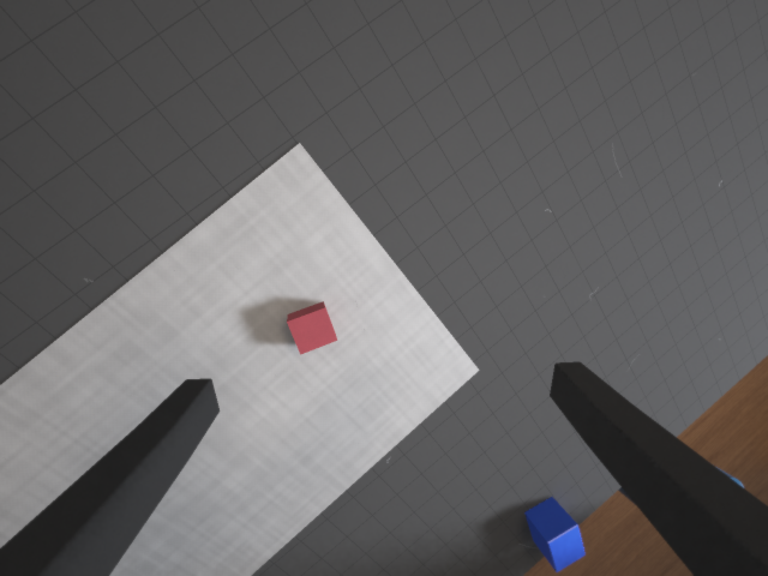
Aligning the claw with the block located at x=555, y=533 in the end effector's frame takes 14.7 centimeters to the right and 22.9 centimeters down.
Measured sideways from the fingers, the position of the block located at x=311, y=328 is 4.3 centimeters to the left.
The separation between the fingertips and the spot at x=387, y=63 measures 19.7 centimeters.
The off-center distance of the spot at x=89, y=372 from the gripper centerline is 17.2 centimeters to the left.
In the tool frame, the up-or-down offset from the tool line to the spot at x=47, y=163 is 6.3 centimeters up.
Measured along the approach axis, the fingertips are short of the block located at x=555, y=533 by 10.4 centimeters.
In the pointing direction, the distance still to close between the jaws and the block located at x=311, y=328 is 10.2 centimeters.
